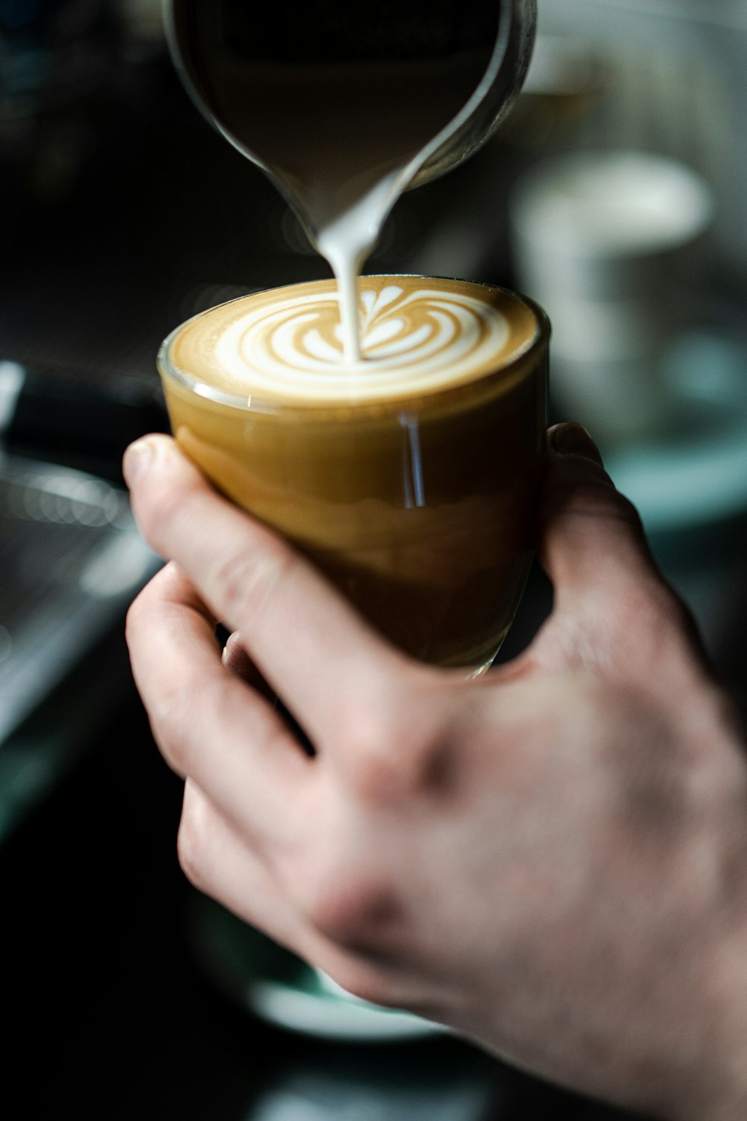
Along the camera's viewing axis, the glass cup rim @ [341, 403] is 38 cm out.
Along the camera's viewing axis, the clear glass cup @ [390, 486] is 38 cm out.
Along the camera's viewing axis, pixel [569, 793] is 34 cm out.
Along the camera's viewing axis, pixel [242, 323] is 43 cm out.
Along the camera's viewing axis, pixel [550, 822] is 34 cm out.
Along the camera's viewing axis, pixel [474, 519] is 39 cm out.
